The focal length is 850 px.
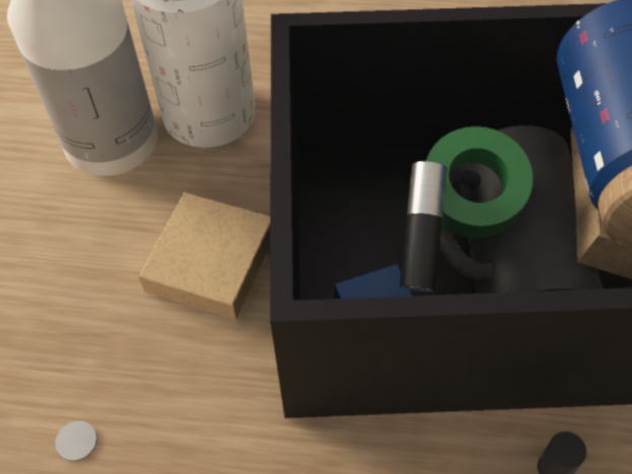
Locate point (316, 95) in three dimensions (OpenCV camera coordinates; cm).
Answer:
(0.0, -9.0, 53.5)

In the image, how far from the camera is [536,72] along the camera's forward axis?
1.717 feet

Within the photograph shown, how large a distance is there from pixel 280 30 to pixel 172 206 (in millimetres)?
148

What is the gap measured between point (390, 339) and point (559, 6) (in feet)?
0.751

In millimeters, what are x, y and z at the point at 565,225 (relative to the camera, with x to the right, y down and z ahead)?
(138, -6, 467)

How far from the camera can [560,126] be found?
0.567 metres

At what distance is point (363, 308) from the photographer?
1.264 feet

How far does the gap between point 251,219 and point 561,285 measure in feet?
0.642

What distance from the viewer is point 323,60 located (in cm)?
51.0

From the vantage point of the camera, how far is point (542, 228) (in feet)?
1.520

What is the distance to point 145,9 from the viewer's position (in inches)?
19.28

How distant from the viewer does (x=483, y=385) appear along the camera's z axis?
45.3cm

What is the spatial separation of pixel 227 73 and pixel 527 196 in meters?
0.207

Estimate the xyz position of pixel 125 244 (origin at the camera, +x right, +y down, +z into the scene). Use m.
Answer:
(-0.123, 0.005, 0.550)

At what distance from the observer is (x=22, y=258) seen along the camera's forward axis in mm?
546

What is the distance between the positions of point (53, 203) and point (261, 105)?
0.160 metres

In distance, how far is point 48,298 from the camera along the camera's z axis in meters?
0.530
